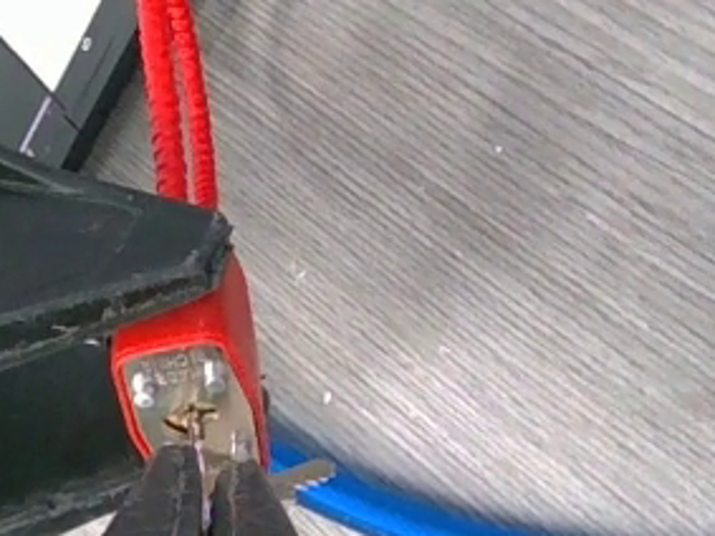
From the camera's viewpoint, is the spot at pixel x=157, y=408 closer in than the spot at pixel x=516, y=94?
yes
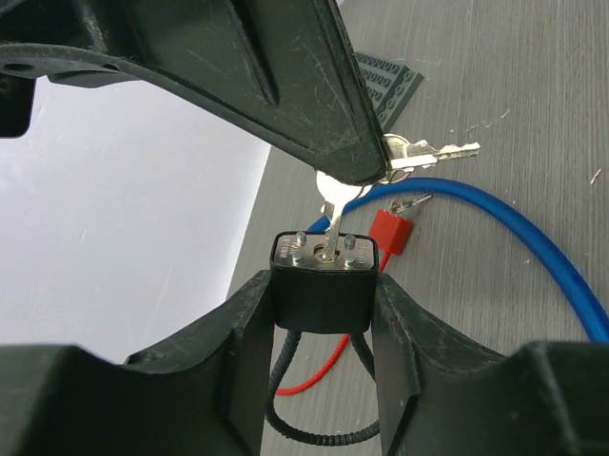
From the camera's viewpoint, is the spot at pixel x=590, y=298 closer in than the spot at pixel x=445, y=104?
yes
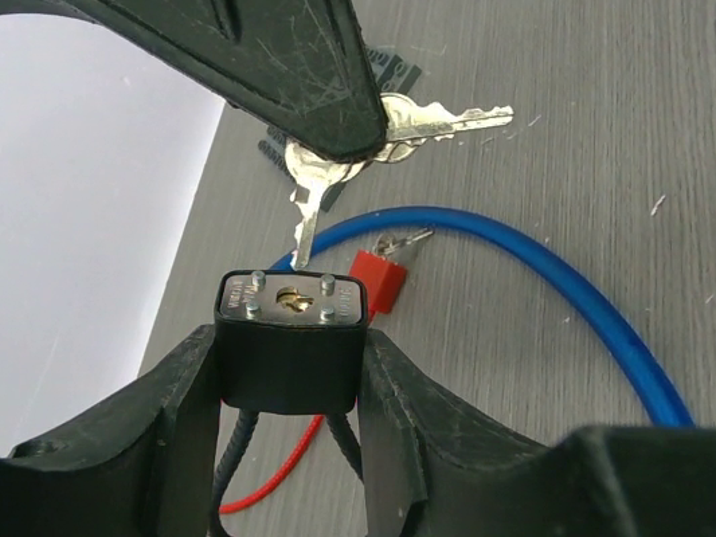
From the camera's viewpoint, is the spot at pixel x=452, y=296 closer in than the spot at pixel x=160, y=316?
yes
